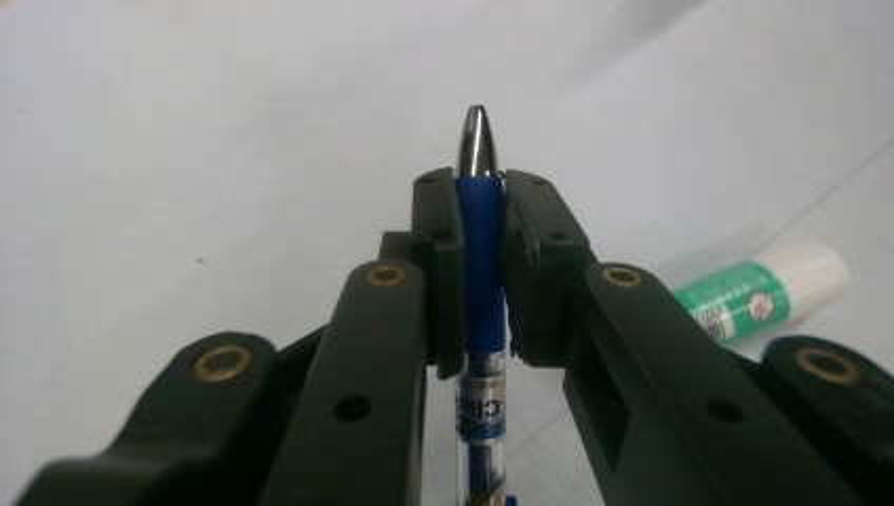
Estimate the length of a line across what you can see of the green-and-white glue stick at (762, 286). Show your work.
Actual size ≈ 2.3 cm
Opposite edges: (752, 259), (778, 324)
Apparent size = √((778 - 752)² + (324 - 259)²) = 70 px
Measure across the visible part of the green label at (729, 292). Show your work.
Actual size ≈ 2.2 cm
Opposite edges: (721, 270), (746, 333)
Apparent size = √((746 - 721)² + (333 - 270)²) = 68 px
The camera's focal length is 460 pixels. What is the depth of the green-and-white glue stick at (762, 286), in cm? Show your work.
Depth = focal length · actual size / apparent size = 460 · 2.3 / 70 = 15.1 cm
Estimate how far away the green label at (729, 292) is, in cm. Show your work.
Depth = focal length · actual size / apparent size = 460 · 2.2 / 68 = 14.9 cm
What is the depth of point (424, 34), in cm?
21.3
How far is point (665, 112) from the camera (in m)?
0.202
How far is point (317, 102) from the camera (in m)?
0.202
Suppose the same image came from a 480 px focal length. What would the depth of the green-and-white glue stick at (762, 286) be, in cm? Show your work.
Depth = focal length · actual size / apparent size = 480 · 2.3 / 70 = 15.8 cm
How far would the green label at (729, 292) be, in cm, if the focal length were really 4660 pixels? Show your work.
Depth = focal length · actual size / apparent size = 4660 · 2.2 / 68 = 150.8 cm
